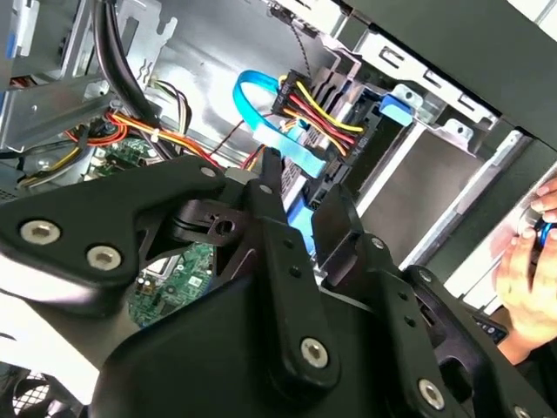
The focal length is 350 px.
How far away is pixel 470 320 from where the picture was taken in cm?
10.7

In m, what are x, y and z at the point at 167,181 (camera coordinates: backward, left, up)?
(-0.096, 0.031, 0.007)

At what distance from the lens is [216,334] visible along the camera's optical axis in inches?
2.65

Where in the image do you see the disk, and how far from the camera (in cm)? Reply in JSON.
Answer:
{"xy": [392, 109], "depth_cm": 17.0}

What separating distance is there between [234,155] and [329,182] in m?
0.170

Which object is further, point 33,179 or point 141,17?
point 33,179

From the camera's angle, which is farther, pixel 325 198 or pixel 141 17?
pixel 141 17

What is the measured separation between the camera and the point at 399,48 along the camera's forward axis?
152mm

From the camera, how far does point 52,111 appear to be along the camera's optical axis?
209mm

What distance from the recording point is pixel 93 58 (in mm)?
229

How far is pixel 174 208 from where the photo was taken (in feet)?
0.326

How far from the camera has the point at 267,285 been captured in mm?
79

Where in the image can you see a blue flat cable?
[241, 97]

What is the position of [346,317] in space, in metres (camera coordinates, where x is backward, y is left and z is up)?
(-0.088, -0.018, -0.028)

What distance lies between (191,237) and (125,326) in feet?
0.145

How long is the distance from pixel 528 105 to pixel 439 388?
5.96 inches

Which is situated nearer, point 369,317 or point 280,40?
point 369,317

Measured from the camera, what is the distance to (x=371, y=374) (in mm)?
75

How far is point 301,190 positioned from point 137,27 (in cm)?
16.5
